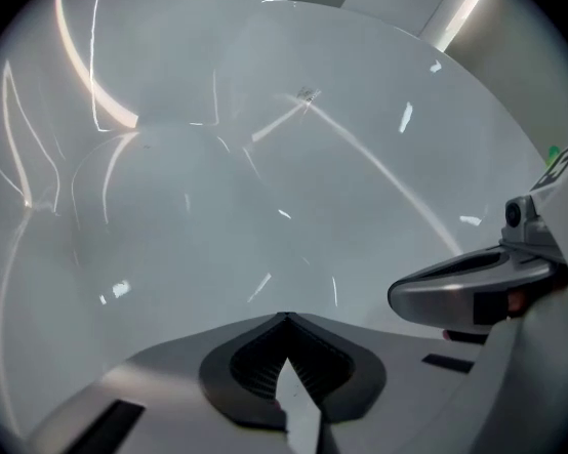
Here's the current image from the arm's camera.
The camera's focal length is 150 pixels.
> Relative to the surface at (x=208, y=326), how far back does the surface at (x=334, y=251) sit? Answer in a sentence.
The surface at (x=334, y=251) sits 9.9 cm further back.
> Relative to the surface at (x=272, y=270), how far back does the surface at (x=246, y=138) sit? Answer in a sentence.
The surface at (x=246, y=138) sits 10.6 cm further back.
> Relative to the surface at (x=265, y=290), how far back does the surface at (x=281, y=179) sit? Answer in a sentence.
The surface at (x=281, y=179) sits 9.1 cm further back.
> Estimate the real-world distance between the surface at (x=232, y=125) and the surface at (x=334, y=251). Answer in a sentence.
The distance is about 40.4 cm.
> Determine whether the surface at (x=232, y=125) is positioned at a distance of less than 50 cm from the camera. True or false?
true
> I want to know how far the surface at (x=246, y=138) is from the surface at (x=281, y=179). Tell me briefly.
About 15.3 cm, straight-line.
